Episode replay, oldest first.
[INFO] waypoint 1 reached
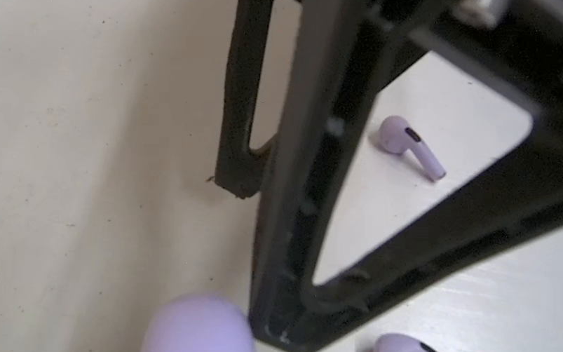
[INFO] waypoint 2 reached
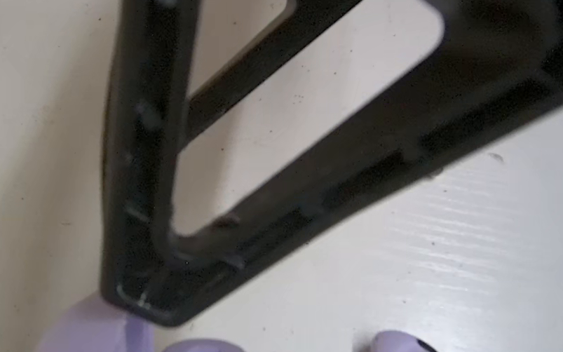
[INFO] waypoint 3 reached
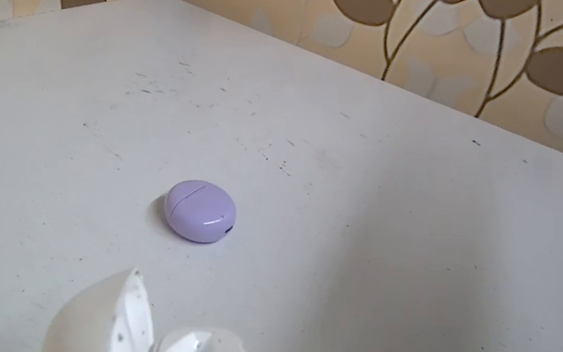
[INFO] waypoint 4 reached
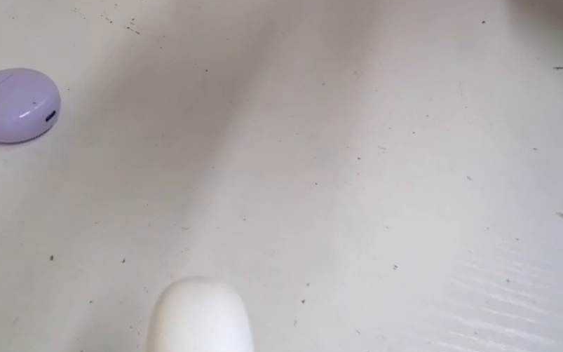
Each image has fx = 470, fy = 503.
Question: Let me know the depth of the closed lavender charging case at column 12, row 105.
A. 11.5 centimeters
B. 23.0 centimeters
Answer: B.

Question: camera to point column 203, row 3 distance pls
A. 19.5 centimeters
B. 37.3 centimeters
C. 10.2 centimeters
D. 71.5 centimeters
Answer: B.

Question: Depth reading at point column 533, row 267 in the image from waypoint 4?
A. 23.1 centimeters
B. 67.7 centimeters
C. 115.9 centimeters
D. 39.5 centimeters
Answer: A.

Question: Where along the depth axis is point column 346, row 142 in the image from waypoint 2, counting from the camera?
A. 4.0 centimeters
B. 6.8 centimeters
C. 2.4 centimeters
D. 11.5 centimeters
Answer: B.

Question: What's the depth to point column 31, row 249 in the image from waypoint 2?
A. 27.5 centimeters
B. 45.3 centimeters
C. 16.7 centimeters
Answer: C.

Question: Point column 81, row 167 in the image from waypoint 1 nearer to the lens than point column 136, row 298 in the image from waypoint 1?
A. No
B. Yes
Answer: A.

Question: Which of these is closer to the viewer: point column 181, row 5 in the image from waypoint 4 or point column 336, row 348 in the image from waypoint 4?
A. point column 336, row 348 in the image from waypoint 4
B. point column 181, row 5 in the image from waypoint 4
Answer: A.

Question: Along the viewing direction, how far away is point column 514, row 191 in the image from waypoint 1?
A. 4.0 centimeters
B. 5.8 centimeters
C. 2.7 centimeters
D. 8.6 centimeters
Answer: D.

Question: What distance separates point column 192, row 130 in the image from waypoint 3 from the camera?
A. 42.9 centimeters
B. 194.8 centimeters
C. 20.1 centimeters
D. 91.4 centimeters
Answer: A.

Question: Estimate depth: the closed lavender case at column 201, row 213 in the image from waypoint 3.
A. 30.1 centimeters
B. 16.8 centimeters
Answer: A.

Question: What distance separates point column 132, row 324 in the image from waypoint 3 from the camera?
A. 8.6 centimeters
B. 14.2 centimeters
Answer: A.

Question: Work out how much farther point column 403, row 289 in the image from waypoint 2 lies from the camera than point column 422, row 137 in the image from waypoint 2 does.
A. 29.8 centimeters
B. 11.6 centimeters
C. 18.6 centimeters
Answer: B.

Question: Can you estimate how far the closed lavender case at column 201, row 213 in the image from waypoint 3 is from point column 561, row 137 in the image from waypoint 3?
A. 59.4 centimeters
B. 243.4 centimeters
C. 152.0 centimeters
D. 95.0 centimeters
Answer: A.

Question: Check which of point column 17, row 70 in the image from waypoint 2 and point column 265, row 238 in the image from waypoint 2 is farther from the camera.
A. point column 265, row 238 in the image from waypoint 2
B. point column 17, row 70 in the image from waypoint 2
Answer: B.

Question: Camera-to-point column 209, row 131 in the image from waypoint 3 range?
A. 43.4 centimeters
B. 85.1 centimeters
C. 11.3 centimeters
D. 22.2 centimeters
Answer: A.

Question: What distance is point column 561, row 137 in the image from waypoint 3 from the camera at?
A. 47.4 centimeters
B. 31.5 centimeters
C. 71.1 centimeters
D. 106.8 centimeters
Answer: C.

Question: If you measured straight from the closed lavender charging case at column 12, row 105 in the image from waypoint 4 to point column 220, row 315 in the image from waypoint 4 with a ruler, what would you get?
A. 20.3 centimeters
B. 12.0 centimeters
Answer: A.

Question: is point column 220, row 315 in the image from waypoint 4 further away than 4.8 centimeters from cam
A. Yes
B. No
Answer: A.

